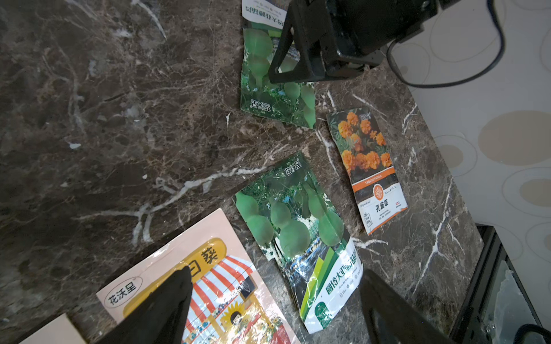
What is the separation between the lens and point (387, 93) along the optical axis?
376mm

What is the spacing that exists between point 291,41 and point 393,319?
0.220m

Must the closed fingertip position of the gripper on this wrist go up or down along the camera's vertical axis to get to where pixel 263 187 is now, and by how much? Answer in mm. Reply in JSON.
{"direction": "up", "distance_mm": 33}

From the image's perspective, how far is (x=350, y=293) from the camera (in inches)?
9.41

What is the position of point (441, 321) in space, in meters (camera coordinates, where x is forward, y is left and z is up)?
(0.314, -0.276, -0.229)

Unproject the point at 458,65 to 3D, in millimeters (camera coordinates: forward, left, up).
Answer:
(393, -379, 204)

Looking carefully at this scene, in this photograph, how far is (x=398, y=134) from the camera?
365 millimetres

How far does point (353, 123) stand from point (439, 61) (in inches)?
11.43

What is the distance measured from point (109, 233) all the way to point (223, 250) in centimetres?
9.6

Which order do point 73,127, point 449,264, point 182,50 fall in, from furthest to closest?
point 449,264, point 182,50, point 73,127

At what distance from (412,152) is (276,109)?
0.293 metres

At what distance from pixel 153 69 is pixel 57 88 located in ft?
0.253

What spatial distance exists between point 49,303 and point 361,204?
327 millimetres

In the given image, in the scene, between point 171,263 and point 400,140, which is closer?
point 171,263

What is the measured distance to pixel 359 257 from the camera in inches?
10.50

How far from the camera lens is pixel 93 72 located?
17.8 cm

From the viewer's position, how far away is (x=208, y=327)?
17.3 centimetres

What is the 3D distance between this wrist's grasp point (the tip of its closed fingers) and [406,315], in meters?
0.054

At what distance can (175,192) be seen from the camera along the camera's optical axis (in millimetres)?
187

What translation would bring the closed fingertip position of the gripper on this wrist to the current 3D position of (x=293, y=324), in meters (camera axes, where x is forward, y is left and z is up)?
(0.116, -0.023, -0.106)

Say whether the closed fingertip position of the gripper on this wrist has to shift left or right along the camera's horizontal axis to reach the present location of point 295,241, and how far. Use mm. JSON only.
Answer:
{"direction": "right", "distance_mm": 26}

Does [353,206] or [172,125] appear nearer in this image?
[172,125]

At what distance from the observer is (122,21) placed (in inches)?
7.78

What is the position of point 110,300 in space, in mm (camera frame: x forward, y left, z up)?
(149, 126, -94)

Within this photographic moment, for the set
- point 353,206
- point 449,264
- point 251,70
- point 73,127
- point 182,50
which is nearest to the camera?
point 73,127

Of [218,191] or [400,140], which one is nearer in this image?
[218,191]

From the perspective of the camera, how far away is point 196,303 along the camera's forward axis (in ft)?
0.565
